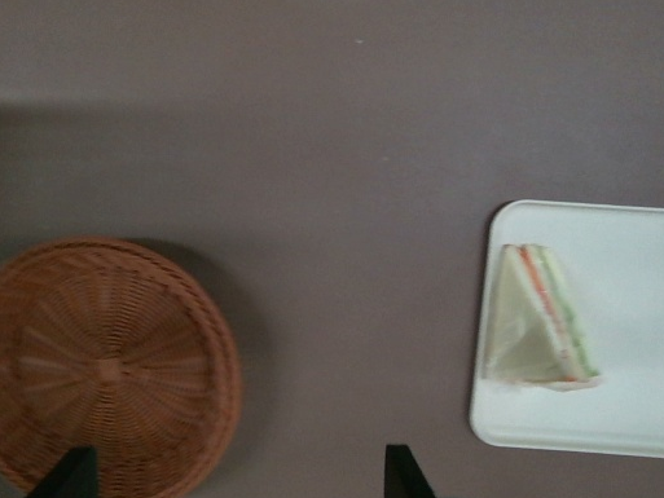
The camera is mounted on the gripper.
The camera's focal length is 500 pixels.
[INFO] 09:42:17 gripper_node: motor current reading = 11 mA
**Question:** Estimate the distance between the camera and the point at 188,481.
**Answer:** around 494mm

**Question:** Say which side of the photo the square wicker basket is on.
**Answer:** The wicker basket is on the left, but it is round, not square.

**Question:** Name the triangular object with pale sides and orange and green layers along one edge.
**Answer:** It is a wedge-shaped sandwich.

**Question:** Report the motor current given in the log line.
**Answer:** 11 mA

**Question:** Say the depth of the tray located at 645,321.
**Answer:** around 539mm

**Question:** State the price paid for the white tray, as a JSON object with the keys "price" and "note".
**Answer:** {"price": null, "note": "The photo doesn't show what the tray cost, so I can't tell."}

